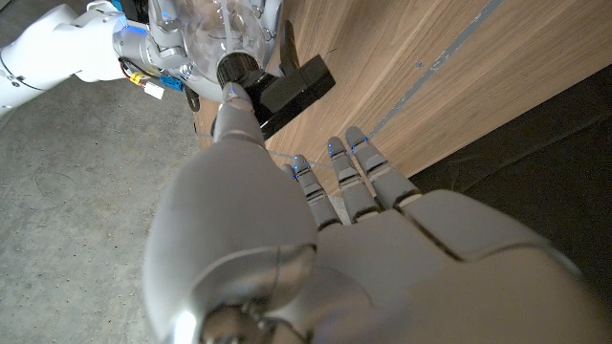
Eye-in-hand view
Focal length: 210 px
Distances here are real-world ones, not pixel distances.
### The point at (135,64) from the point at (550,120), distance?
About 744 millimetres.

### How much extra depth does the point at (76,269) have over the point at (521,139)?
About 183 millimetres.

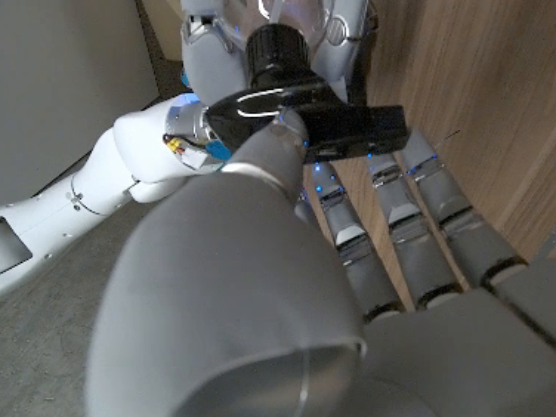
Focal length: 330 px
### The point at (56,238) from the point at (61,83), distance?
About 934 millimetres.

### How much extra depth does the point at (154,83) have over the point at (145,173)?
About 1201 millimetres.

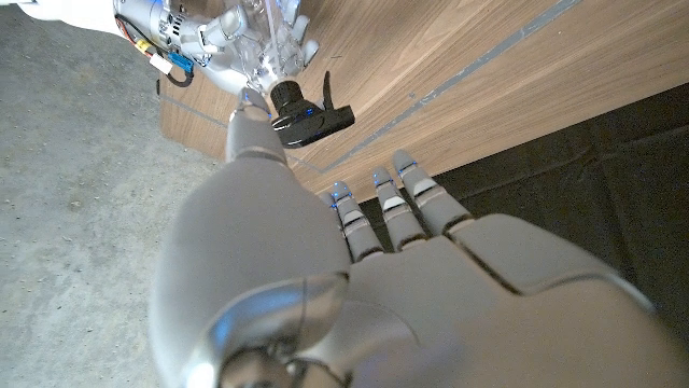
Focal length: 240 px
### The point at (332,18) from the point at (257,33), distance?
About 186 millimetres.

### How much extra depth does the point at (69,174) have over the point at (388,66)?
About 208 millimetres.

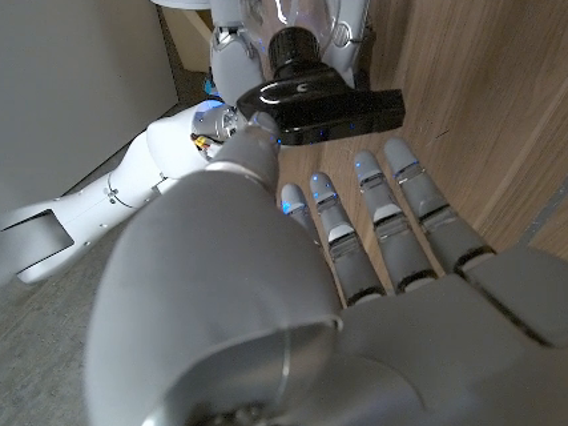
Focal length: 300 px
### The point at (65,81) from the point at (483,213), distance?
About 1297 millimetres.

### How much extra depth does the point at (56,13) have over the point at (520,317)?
About 991 millimetres.

